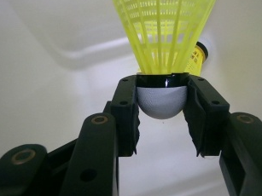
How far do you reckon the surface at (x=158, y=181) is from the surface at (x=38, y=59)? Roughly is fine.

~19 centimetres.

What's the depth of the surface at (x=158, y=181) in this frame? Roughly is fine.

~20 centimetres.

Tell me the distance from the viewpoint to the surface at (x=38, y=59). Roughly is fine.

~22 centimetres.

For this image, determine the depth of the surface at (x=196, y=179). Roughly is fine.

~20 centimetres.

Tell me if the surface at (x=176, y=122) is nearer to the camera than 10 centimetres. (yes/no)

No.

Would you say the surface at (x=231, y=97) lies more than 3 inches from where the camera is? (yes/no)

Yes.

